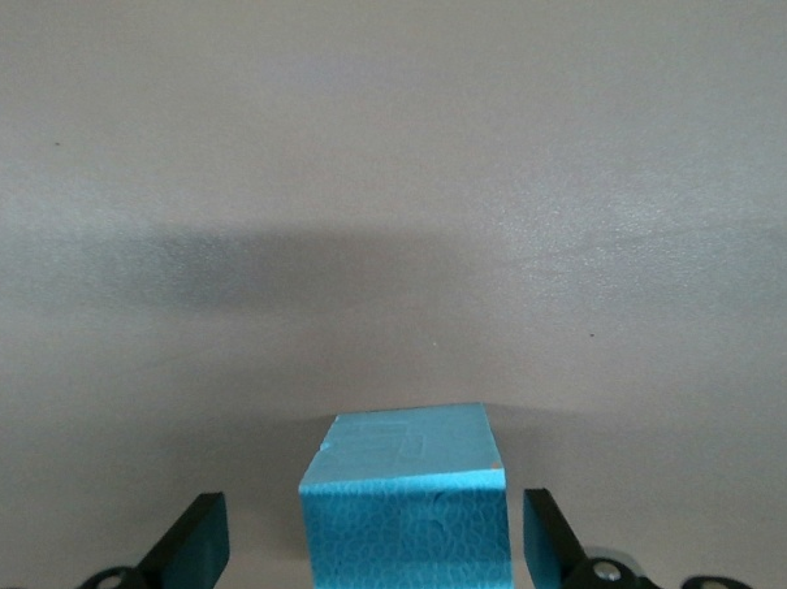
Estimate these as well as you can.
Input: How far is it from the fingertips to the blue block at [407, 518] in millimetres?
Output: Something like 23 mm.
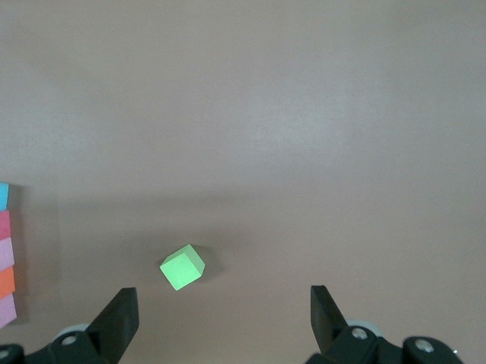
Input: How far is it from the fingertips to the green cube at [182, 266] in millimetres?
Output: Something like 437 mm.
